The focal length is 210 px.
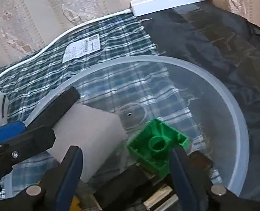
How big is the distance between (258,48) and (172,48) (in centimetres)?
13.0

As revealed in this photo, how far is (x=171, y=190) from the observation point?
13.9 cm

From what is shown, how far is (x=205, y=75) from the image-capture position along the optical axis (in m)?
0.19

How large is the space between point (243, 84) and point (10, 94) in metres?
0.39

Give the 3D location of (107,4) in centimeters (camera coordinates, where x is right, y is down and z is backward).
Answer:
(-5.2, -23.0, -42.8)

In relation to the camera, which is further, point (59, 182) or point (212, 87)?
point (212, 87)

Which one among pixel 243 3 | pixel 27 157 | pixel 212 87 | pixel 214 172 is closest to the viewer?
pixel 27 157

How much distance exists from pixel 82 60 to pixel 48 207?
31.5 centimetres

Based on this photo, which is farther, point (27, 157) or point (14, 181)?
point (14, 181)

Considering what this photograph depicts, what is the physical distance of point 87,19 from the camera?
1.451 feet

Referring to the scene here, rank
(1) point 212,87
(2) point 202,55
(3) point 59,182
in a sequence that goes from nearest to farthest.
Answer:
(3) point 59,182
(1) point 212,87
(2) point 202,55

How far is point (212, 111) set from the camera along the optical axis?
0.602 feet

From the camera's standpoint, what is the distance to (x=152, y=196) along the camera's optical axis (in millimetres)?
141

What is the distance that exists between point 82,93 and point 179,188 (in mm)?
189

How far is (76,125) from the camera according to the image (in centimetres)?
18.9

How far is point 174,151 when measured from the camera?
107 millimetres

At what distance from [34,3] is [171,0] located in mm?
303

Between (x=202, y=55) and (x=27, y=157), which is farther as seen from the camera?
(x=202, y=55)

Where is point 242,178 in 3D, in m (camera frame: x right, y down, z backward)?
(0.073, 0.049, -0.115)

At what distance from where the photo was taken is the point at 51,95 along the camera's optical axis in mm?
242

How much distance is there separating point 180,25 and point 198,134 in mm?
230

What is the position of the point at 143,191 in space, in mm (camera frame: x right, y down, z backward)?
(11, 66, -149)

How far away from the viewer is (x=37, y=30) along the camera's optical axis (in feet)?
1.42
